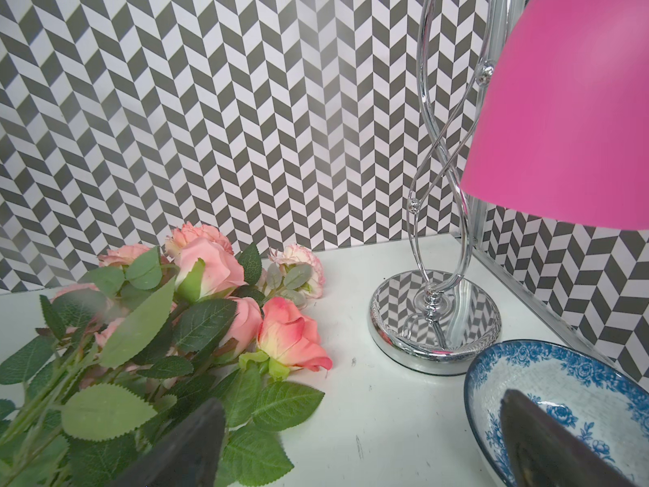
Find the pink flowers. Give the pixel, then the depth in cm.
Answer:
[203,291], 25.1 cm

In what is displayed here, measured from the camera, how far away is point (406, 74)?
15.78 inches

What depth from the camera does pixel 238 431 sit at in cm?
21.7

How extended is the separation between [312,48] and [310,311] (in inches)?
12.98

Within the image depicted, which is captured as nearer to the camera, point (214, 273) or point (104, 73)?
point (214, 273)

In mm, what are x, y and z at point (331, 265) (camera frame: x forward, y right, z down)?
(448, 12, 35)

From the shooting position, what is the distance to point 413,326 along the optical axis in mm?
293

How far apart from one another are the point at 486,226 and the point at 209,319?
49.0 cm

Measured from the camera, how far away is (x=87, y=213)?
1.454 feet

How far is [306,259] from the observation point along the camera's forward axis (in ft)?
1.222

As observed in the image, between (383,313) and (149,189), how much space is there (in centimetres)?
39.7

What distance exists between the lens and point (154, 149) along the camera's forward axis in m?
0.414

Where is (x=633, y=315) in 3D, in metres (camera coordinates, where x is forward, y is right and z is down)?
(0.278, 0.329, 0.071)

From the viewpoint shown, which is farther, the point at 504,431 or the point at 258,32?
the point at 258,32

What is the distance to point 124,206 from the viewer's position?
1.461ft

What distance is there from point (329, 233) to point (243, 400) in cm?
31.6

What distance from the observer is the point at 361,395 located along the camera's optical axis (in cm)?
24.6

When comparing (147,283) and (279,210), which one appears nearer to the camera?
(147,283)
